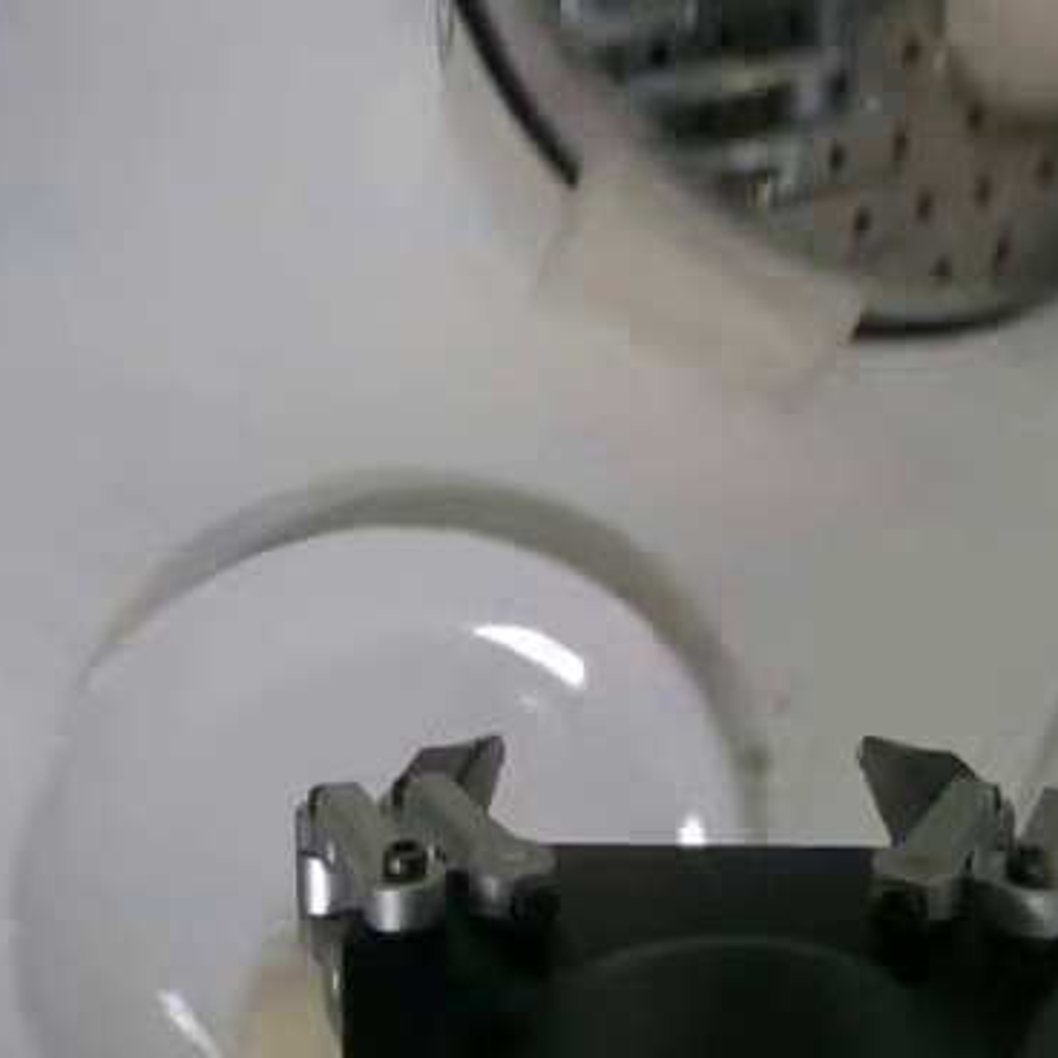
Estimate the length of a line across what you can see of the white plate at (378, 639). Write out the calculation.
Real size ≈ 28.9 cm
Edge pixels: (18, 891), (654, 633)
Size in the image = √((654 − 18)² + (891 − 633)²) = 686 px
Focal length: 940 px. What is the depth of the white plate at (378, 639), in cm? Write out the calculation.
Depth = focal length × real size ÷ size in the image = 940 × 28.9 ÷ 686 = 39.6 cm
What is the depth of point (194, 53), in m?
0.406
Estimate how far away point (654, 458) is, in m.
0.456
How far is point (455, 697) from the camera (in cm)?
43.2
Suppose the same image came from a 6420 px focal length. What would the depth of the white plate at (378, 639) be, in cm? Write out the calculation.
Depth = focal length × real size ÷ size in the image = 6420 × 28.9 ÷ 686 = 270.5 cm
